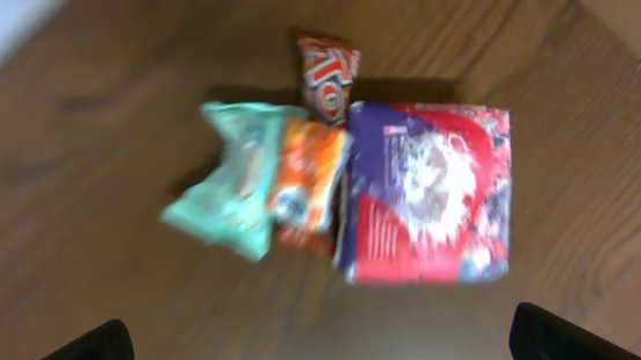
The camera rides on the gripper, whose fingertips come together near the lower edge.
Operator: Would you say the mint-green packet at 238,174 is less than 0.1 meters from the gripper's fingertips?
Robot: no
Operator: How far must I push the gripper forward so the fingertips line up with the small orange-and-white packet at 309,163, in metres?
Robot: 0.176 meters
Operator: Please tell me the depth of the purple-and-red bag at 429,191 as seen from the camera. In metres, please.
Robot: 0.264 meters
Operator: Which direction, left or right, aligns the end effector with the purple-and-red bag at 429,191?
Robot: right
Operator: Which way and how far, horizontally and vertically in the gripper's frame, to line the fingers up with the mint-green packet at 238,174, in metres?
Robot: left 0.056 meters and down 0.025 meters
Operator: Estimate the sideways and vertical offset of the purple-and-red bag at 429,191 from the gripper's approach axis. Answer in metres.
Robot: right 0.081 meters and down 0.028 meters
